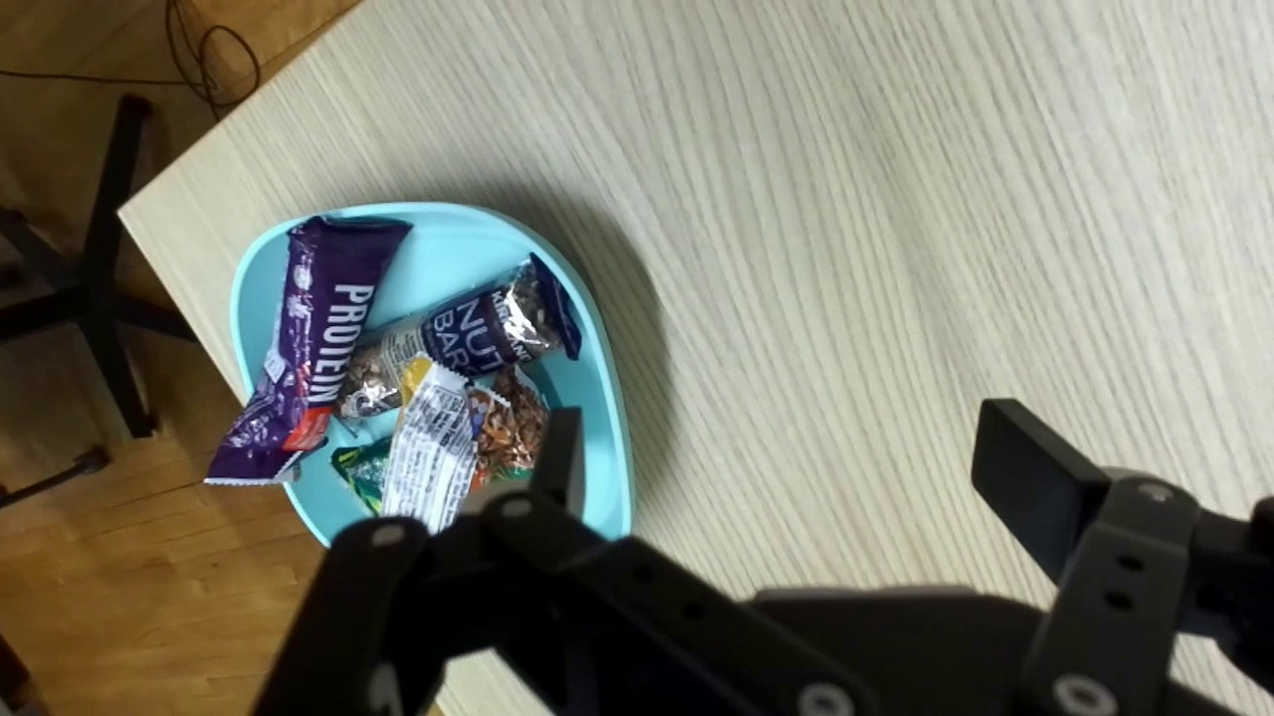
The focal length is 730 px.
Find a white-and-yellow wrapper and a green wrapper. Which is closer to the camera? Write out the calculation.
White-and-yellow wrapper: at (437, 457), depth ≈ 28.2 cm
Green wrapper: at (361, 473), depth ≈ 35.6 cm
Comparison: 28.2 < 35.6
Closer: white-and-yellow wrapper
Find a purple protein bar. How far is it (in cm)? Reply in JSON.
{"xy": [324, 328], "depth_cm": 30.3}
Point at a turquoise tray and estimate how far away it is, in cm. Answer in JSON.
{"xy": [600, 397], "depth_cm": 30.4}
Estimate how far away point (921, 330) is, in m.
0.254
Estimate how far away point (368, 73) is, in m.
0.291
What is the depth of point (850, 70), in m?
0.234
